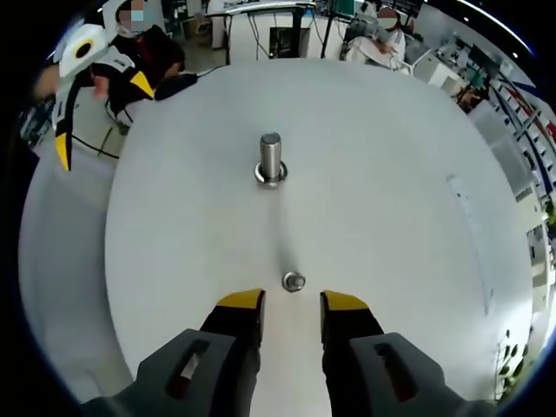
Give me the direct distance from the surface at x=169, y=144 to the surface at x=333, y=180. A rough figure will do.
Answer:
25 centimeters
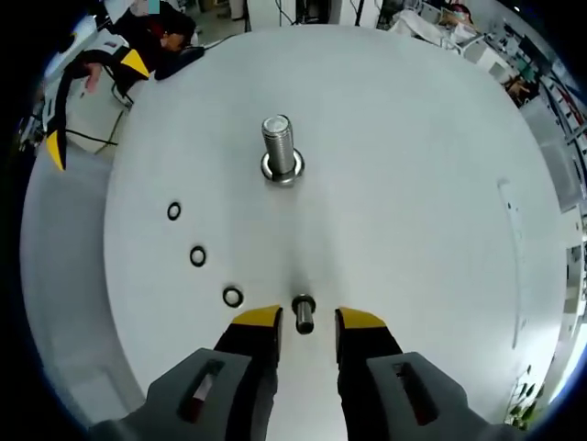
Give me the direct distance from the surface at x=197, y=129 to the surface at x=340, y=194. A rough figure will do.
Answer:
18 centimeters
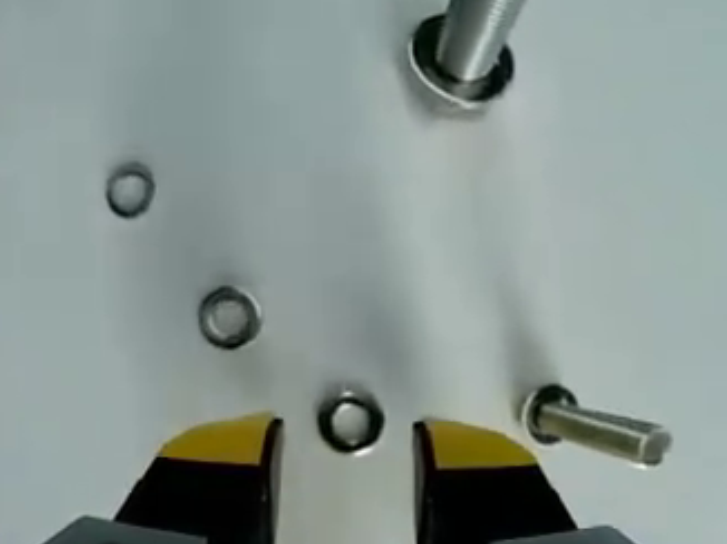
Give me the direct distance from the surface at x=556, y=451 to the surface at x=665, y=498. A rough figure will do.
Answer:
6 centimeters
